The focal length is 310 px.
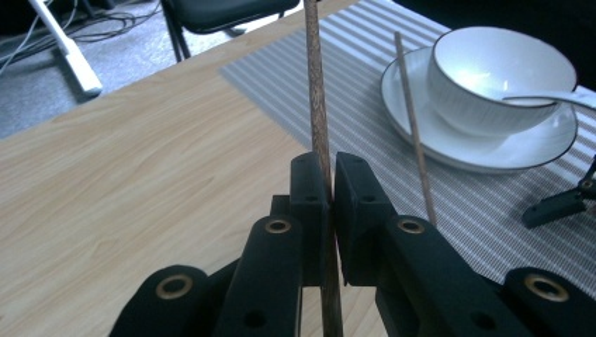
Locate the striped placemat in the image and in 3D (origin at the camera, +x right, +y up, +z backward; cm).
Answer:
(280, 79), at (-1.9, 10.6, -36.4)

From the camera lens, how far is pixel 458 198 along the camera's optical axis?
25.8 cm

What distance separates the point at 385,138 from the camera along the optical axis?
302 millimetres

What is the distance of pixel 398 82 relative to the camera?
328 mm

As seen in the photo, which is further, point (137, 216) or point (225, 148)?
point (225, 148)

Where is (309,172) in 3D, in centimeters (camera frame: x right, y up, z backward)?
(0.4, -0.1, -9.2)

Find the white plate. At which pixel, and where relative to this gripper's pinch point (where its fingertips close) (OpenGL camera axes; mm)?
(492, 150), offset (171, 23, -167)

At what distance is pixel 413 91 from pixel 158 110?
284mm

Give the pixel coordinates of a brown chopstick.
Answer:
(318,104)

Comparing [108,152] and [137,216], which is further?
[108,152]

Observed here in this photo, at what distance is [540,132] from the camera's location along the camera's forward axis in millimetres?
282

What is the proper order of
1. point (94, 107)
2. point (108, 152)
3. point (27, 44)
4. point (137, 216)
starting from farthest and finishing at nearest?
point (27, 44) > point (94, 107) > point (108, 152) > point (137, 216)

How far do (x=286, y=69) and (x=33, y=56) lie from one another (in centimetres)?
176.3

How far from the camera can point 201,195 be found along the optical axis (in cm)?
26.9

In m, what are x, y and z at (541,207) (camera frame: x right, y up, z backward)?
(0.181, -0.029, -0.222)

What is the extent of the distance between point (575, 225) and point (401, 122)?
15.8 centimetres

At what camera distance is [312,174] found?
0.090 metres

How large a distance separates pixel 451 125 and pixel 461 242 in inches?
4.74

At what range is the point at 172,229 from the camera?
9.84 inches

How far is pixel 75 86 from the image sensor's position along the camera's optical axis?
1.346 m

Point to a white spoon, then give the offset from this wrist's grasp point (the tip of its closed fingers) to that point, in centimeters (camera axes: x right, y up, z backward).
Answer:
[558, 96], offset (18.0, 5.9, -10.7)

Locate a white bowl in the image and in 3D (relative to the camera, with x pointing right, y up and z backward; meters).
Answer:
(492, 69), at (0.189, 0.095, -0.291)
